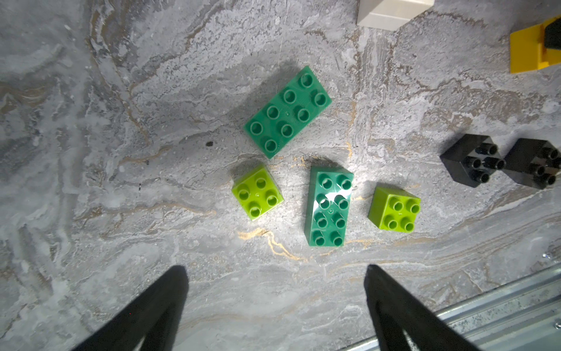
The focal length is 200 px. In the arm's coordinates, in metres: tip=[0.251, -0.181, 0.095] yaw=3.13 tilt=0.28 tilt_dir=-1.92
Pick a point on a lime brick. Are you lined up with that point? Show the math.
Lime brick: pixel (256, 192)
Spot straight below the gripper: (267, 208)
Error right in the image ≈ -0.010 m
Error up in the image ≈ 0.021 m
Image right, in the arm's axes = (cos(yaw), sin(yaw)) = (cos(3.13), sin(3.13)) = (-1.000, 0.012)
Image up, in the arm's axes = (-sin(yaw), cos(yaw)) = (-0.012, -1.000)
Move = error right * image right + error up * image up = -0.010 * (-1.000, 0.012) + 0.021 * (-0.012, -1.000) = (0.010, -0.021) m
Goal = tip + move = (0.251, -0.181) + (0.010, -0.021) = (0.261, -0.202) m
Length of the move = sqrt(0.010^2 + (-0.021)^2) = 0.023 m
Lined up (within 0.02 m)? 0.023 >= 0.02, so no
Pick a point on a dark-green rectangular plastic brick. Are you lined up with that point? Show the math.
Dark-green rectangular plastic brick: pixel (301, 101)
Spot straight below the gripper: (267, 208)
Error right in the image ≈ 0.024 m
Error up in the image ≈ 0.084 m
Image right, in the arm's axes = (cos(yaw), sin(yaw)) = (cos(3.13), sin(3.13)) = (-1.000, 0.012)
Image up, in the arm's axes = (-sin(yaw), cos(yaw)) = (-0.012, -1.000)
Move = error right * image right + error up * image up = 0.024 * (-1.000, 0.012) + 0.084 * (-0.012, -1.000) = (-0.025, -0.084) m
Goal = tip + move = (0.251, -0.181) + (-0.025, -0.084) = (0.226, -0.265) m
Length of the move = sqrt((-0.025)^2 + (-0.084)^2) = 0.088 m
Lined up (within 0.02 m)? 0.088 >= 0.02, so no
